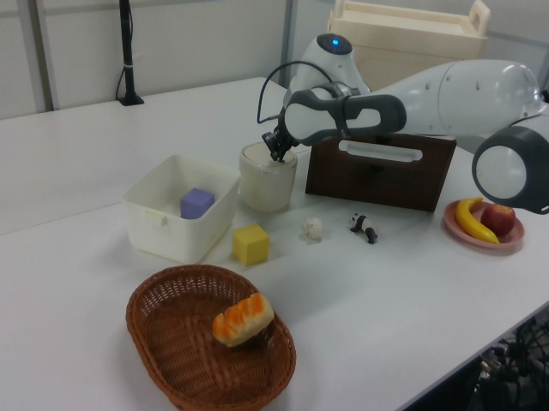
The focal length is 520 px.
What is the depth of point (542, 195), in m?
0.630
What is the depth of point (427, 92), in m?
0.767
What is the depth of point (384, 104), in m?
0.796
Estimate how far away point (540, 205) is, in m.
0.641
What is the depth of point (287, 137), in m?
1.155
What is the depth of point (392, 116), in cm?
79.5
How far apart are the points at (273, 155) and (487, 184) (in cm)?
63.4
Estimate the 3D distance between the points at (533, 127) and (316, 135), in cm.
36.4
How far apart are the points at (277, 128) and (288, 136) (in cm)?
3.3
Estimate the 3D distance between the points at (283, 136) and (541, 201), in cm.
62.3
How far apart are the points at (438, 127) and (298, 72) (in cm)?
33.9
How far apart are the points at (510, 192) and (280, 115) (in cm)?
58.0
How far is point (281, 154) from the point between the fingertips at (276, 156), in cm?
1.6
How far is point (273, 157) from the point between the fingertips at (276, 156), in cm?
2.0
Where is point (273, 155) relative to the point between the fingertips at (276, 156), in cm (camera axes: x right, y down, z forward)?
-0.8, 0.1, -2.8
